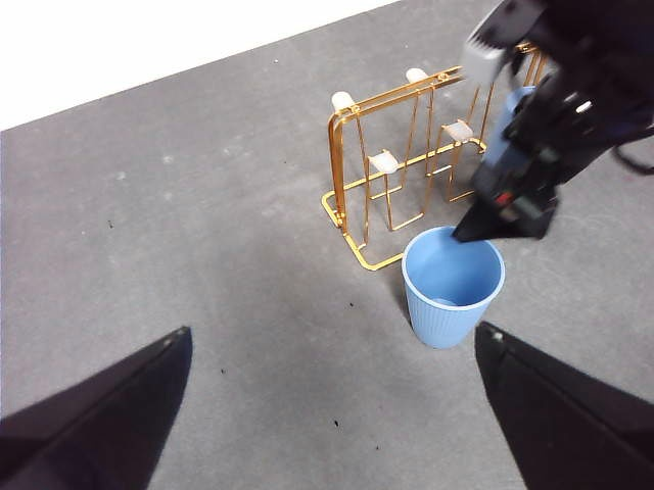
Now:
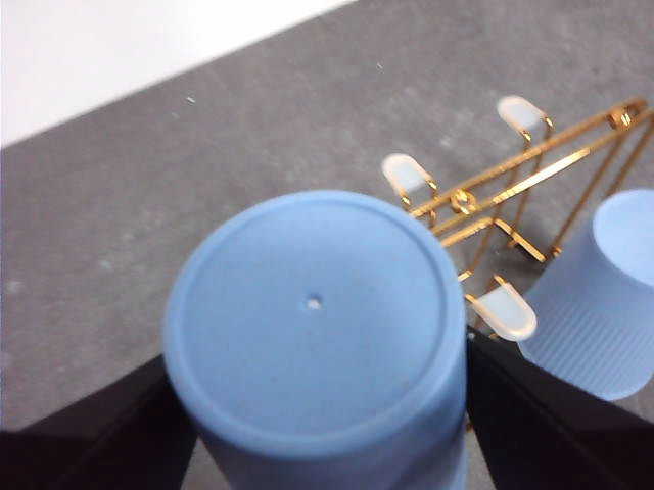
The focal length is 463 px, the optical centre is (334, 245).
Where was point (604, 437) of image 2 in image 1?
on the gripper
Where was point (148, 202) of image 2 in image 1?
[250, 119]
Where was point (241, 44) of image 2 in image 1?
[311, 27]
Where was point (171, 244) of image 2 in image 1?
[266, 142]
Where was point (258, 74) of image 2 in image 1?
[322, 47]
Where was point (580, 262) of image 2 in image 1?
[501, 120]
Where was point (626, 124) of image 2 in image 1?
[527, 53]
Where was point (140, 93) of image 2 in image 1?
[241, 55]
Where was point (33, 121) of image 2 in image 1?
[171, 66]
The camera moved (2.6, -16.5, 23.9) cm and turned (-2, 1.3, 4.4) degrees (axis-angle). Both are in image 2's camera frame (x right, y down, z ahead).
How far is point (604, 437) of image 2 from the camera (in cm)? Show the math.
Match in image 1: it moves with the camera, so can't triangulate
Depth: about 7.1 cm
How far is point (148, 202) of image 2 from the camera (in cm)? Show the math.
Match in image 1: (250, 119)
Lens distortion: small
Without the rotation = (250, 119) rotated by (2, -1.3, -4.4) degrees = (228, 108)
Parallax in y = 108 - 202 = -94 px
Pixels from centre = 108 - 245 = -137 px
Depth = (focal length * move down - pixels from centre * move ahead) / parallax = (463 * (-16.5) - (-137) * 23.9) / (-94) = (-7639.5 - (-3274.3)) / (-94) = -4365.2 / (-94) = 46.4 cm
